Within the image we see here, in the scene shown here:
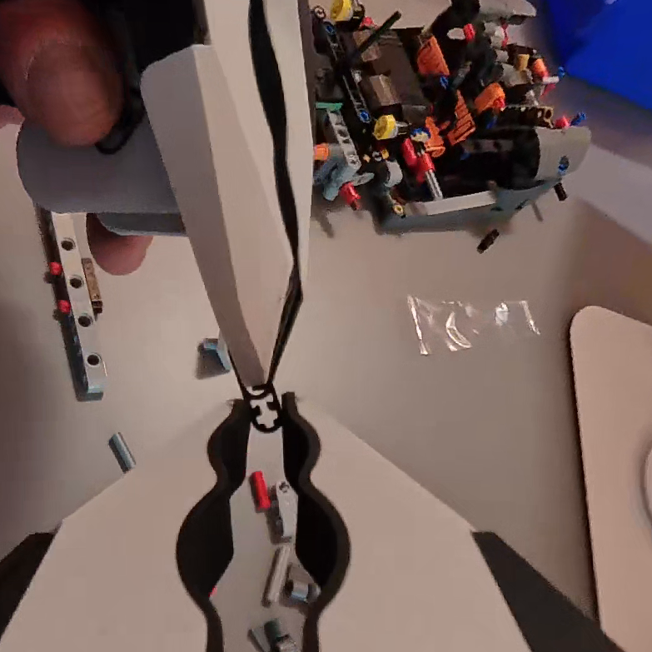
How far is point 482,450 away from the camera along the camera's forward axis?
33.9cm

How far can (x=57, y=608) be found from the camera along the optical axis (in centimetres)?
7.3

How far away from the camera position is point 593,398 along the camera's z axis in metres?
0.395

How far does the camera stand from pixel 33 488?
0.222 metres

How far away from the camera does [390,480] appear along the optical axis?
0.103m
